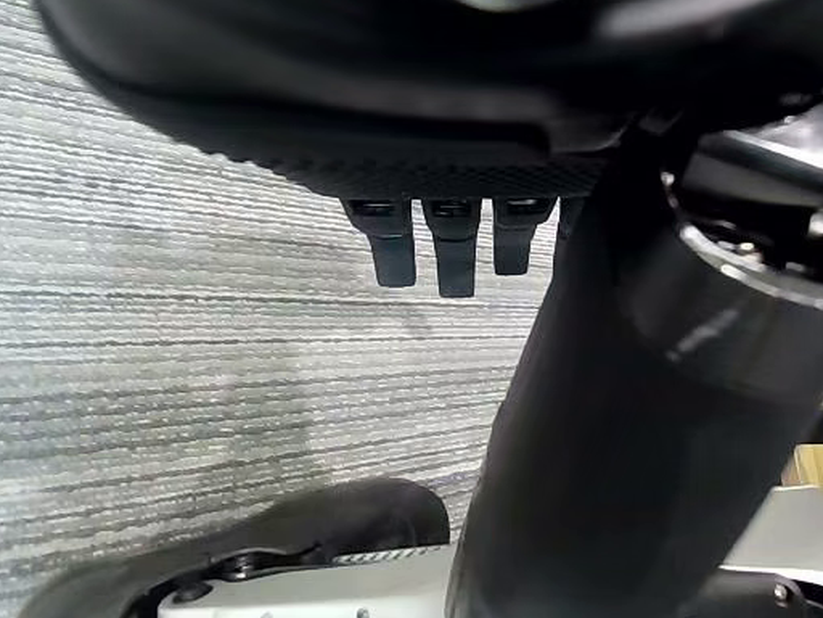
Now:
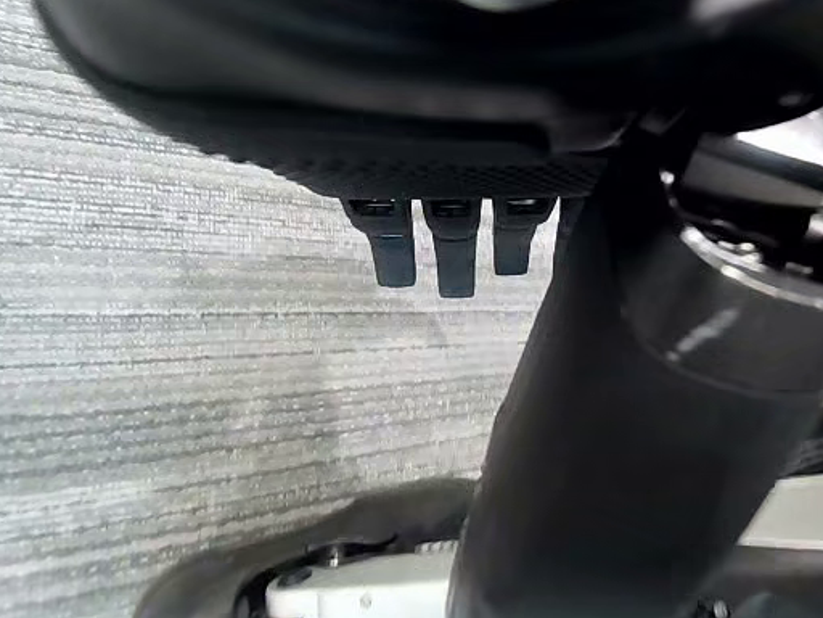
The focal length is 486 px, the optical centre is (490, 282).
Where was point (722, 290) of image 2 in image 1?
on the gripper
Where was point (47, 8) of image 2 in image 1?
on the gripper
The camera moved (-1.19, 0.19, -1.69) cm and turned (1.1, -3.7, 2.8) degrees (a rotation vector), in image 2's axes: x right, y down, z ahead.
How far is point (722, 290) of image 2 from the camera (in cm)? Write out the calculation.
In image 1: it moves with the camera, so can't triangulate
Depth by eye ≈ 4.8 cm
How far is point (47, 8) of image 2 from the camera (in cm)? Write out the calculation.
In image 1: it moves with the camera, so can't triangulate
Depth by eye ≈ 5.0 cm
